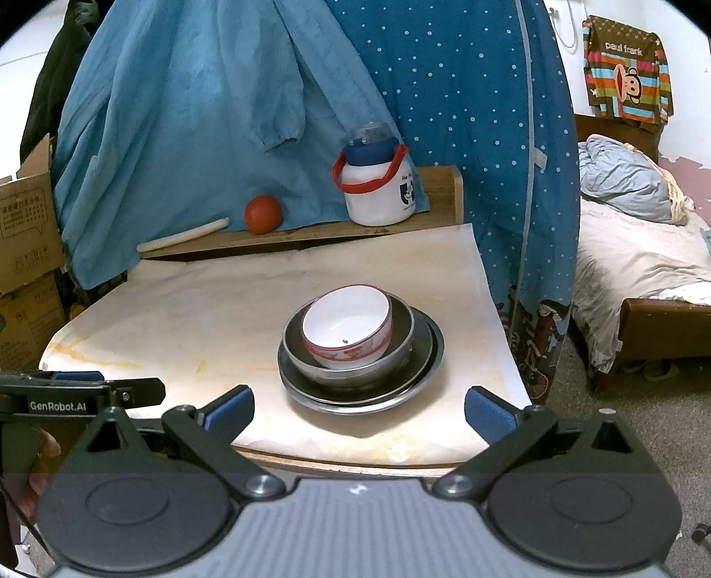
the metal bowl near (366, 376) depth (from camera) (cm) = 25.7
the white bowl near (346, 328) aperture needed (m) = 0.082
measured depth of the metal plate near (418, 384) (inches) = 10.3
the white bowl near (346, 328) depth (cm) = 28.0
